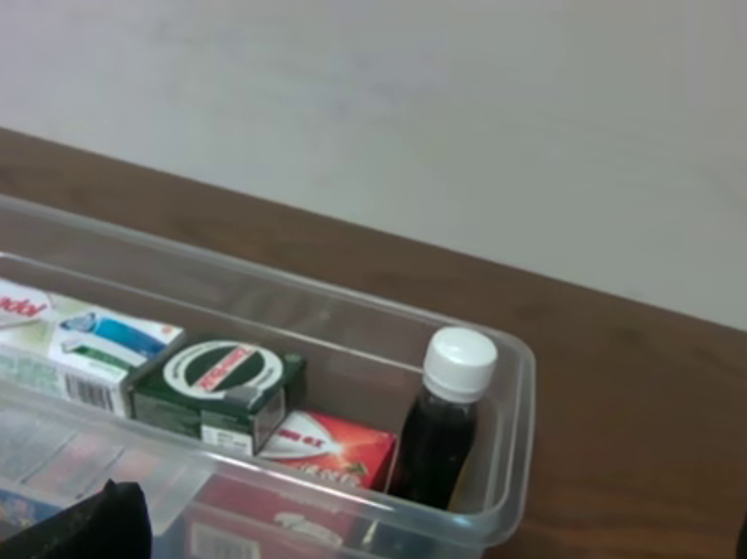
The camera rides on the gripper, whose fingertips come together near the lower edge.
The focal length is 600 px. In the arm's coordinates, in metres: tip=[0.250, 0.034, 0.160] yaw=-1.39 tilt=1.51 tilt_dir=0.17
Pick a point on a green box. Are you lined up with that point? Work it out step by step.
Green box: at (221, 392)
Going straight down, the gripper lands: below the picture
Offset right in the picture ~ -0.090 m
Offset up in the picture ~ 0.160 m
Picture right, in the arm's axes = (cos(yaw), sin(yaw)) = (cos(-1.39), sin(-1.39)) = (0.180, -0.984)
Picture up, in the arm's axes = (-sin(yaw), cos(yaw)) = (0.984, 0.180)
Move = offset right * picture right + offset up * picture up = -0.090 * (0.180, -0.984) + 0.160 * (0.984, 0.180) = (0.141, 0.117) m
New position = tip + move = (0.250, 0.034) + (0.141, 0.117) = (0.391, 0.151) m
Length of the move = sqrt(0.141**2 + 0.117**2) = 0.183 m
Lined up (within 0.02 m)? 0.183 >= 0.02, so no
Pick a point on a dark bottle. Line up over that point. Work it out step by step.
Dark bottle: at (438, 433)
Going straight down, the gripper lands: below the picture
Offset right in the picture ~ 0.011 m
Offset up in the picture ~ 0.137 m
Picture right, in the arm's axes = (cos(yaw), sin(yaw)) = (cos(-1.39), sin(-1.39)) = (0.180, -0.984)
Picture up, in the arm's axes = (-sin(yaw), cos(yaw)) = (0.984, 0.180)
Move = offset right * picture right + offset up * picture up = 0.011 * (0.180, -0.984) + 0.137 * (0.984, 0.180) = (0.137, 0.014) m
New position = tip + move = (0.250, 0.034) + (0.137, 0.014) = (0.387, 0.048) m
Length of the move = sqrt(0.137**2 + 0.014**2) = 0.138 m
Lined up to begin with (within 0.02 m)? 0.138 >= 0.02, so no
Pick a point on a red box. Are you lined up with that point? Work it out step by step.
Red box: at (324, 445)
Going straight down, the gripper lands: below the picture
Offset right in the picture ~ -0.040 m
Offset up in the picture ~ 0.161 m
Picture right, in the arm's axes = (cos(yaw), sin(yaw)) = (cos(-1.39), sin(-1.39)) = (0.180, -0.984)
Picture up, in the arm's axes = (-sin(yaw), cos(yaw)) = (0.984, 0.180)
Move = offset right * picture right + offset up * picture up = -0.040 * (0.180, -0.984) + 0.161 * (0.984, 0.180) = (0.151, 0.068) m
New position = tip + move = (0.250, 0.034) + (0.151, 0.068) = (0.401, 0.102) m
Length of the move = sqrt(0.151**2 + 0.068**2) = 0.166 m
Lined up (within 0.02 m)? 0.166 >= 0.02, so no
